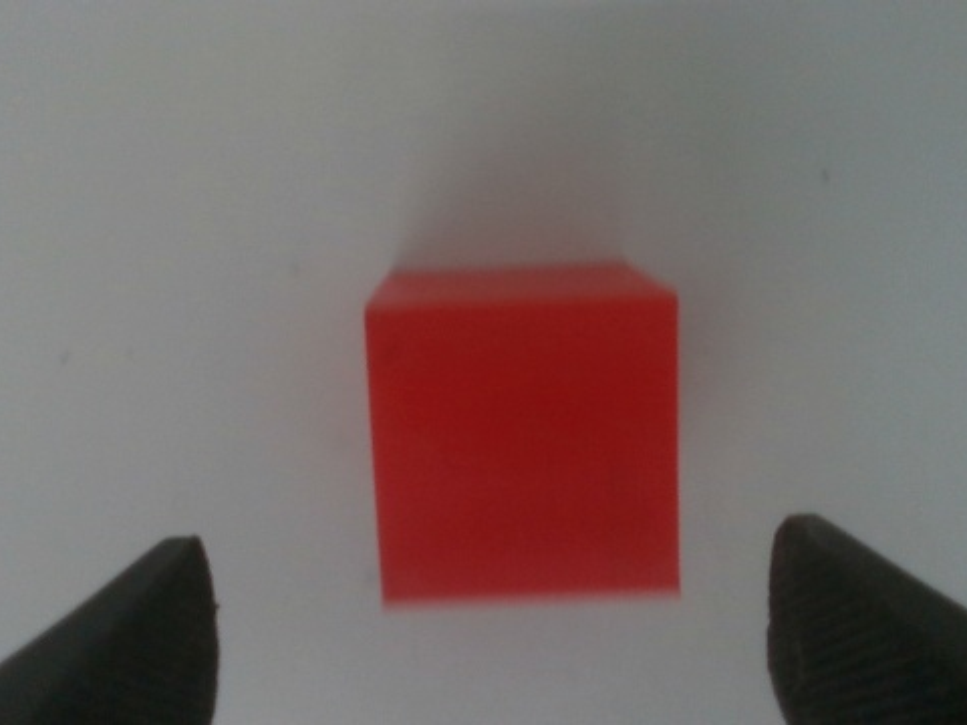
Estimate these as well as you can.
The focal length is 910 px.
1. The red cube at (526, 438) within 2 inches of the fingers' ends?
Yes.
